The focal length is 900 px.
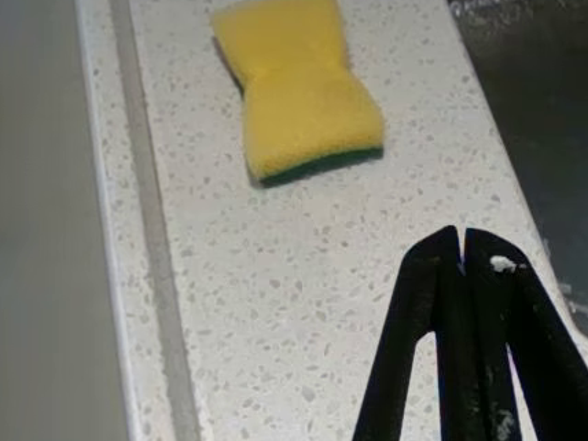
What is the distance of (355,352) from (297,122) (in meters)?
0.103

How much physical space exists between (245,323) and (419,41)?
162 millimetres

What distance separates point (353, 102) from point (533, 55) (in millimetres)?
323

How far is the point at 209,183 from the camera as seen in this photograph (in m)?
0.405

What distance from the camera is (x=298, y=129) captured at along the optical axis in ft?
1.261

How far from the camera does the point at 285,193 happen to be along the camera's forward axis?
396 millimetres

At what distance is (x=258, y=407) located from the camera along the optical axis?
1.117ft

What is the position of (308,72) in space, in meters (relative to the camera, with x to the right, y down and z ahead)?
(0.008, -0.065, 0.403)

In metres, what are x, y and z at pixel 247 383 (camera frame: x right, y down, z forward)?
(-0.017, 0.064, 0.348)

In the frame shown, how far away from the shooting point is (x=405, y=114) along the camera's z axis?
0.405 m

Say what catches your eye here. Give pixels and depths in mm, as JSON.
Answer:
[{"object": "yellow-and-green sponge", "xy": [298, 83], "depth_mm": 401}]

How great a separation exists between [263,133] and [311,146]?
23 mm

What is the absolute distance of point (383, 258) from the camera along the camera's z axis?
36.8cm

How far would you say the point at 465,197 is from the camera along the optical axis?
0.376m

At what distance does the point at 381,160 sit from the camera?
0.395 metres
